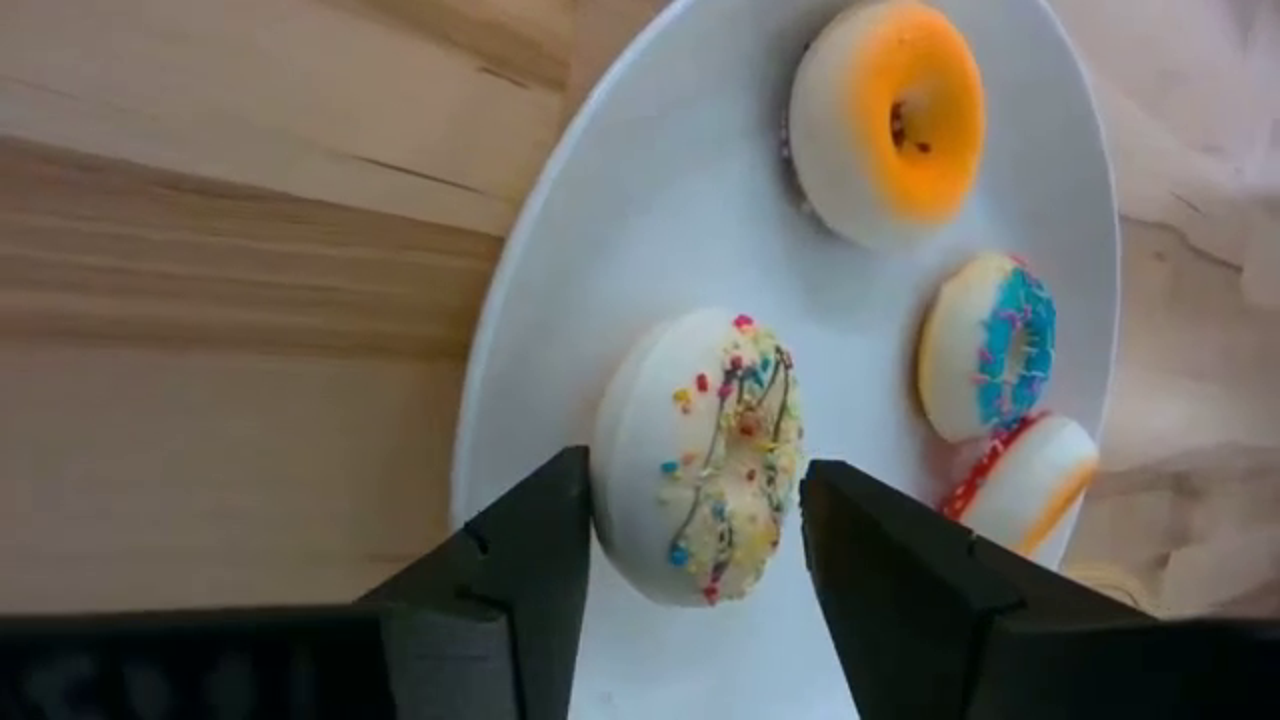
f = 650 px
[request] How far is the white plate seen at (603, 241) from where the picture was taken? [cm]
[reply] 10.5 cm
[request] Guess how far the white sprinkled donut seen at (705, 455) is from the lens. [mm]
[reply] 94 mm
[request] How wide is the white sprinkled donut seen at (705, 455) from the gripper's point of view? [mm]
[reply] 35 mm
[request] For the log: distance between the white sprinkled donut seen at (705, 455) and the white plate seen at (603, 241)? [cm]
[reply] 3.8 cm
